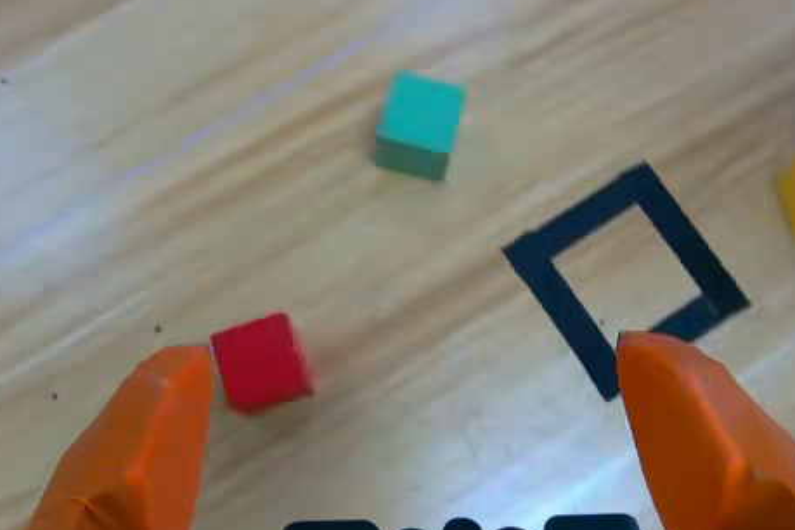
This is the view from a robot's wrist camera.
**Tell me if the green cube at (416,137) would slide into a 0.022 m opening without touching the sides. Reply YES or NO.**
NO.

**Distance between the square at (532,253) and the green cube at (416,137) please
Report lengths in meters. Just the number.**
0.094

